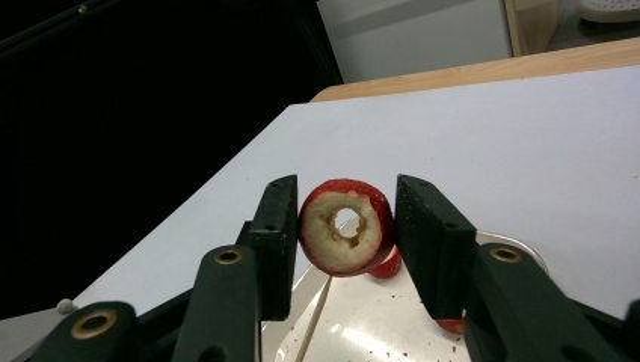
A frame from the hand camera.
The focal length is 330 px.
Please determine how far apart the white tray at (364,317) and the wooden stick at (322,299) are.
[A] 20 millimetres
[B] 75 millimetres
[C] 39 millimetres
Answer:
[C]
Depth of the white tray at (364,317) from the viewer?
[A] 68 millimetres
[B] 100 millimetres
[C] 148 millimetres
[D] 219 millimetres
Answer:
[D]
